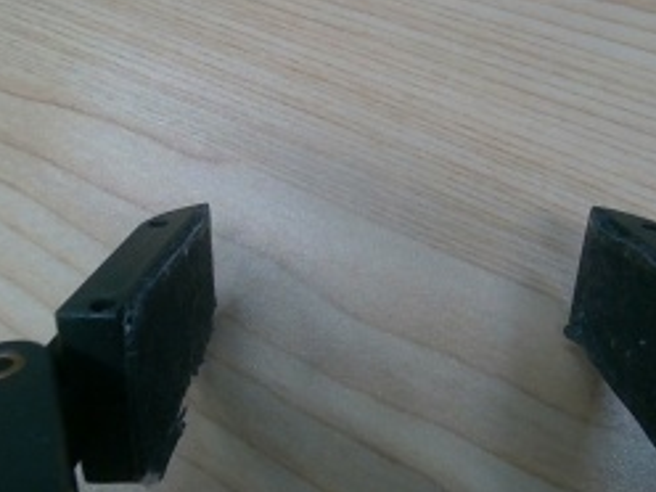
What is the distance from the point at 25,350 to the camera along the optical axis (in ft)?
0.210

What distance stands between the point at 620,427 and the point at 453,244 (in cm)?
4.3

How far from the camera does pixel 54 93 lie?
132mm

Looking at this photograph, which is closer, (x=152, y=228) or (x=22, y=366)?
(x=22, y=366)

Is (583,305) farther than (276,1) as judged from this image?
No

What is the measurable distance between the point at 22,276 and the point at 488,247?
0.090 m

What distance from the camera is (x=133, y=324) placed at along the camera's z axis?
64mm

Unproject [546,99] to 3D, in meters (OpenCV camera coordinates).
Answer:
(0.050, -0.034, 0.129)

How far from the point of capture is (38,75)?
0.442 feet

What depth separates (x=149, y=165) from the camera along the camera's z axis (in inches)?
4.82

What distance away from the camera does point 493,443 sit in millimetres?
96

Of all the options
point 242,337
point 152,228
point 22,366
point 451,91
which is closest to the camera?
point 22,366

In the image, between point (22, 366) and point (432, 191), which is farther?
point (432, 191)

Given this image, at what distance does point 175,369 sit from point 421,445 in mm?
44

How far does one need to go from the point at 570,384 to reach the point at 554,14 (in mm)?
93

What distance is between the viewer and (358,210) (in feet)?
0.383

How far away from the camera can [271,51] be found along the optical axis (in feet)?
0.449

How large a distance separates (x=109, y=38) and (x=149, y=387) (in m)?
0.103

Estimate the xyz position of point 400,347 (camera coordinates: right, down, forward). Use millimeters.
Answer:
(13, 18, 104)

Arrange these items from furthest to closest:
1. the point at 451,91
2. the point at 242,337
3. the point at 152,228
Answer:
the point at 451,91
the point at 242,337
the point at 152,228

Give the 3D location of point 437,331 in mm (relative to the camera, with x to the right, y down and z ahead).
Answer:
(20, 16, 105)

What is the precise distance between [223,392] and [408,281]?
0.039 metres

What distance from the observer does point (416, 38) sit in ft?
0.453
